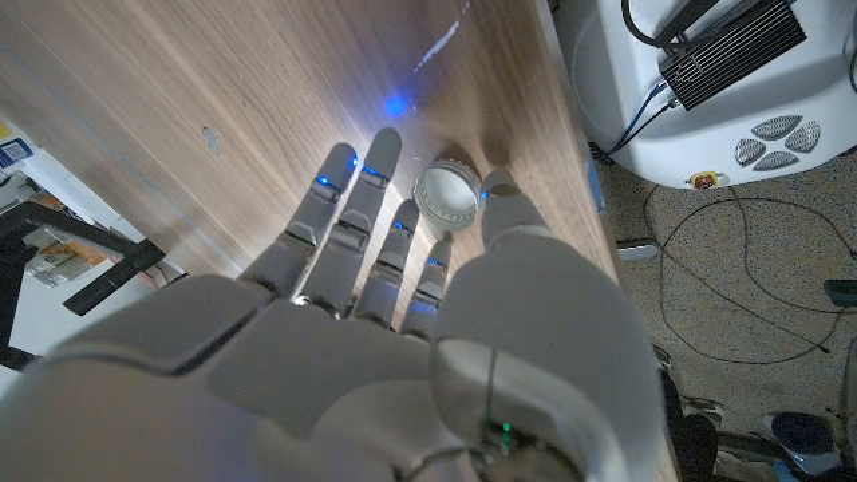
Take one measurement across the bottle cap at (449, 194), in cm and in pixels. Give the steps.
Physical size ≈ 4.0 cm
Edges: (427, 218), (473, 171)
Size in pixels = √((473 − 427)² + (218 − 171)²) = 66 px
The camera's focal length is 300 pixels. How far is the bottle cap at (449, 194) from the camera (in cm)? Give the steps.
Depth = focal length × physical size / size in pixels = 300 × 4.0 / 66 = 18.2 cm
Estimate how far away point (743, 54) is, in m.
0.470
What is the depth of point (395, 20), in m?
0.131
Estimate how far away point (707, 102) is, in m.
0.532
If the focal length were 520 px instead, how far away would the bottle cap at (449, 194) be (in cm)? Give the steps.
Depth = focal length × physical size / size in pixels = 520 × 4.0 / 66 = 31.5 cm
